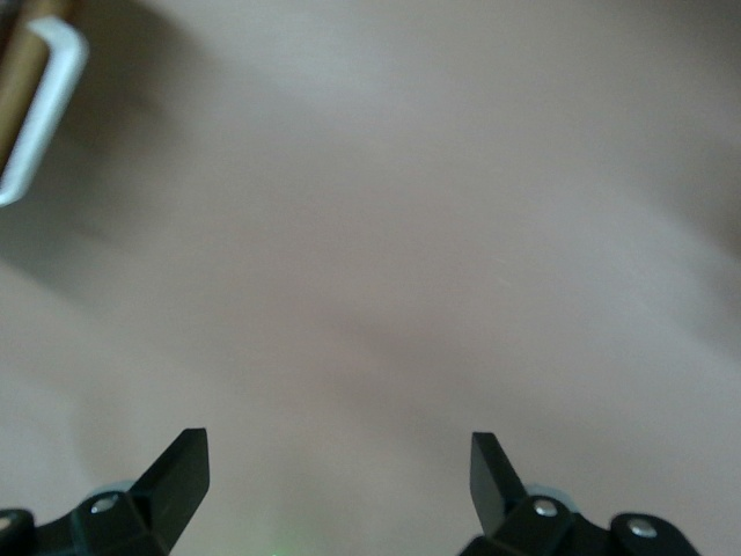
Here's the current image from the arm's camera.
how far the handle at column 46, row 104 from gripper fingers
(in centimetres) Just the number.
39.7

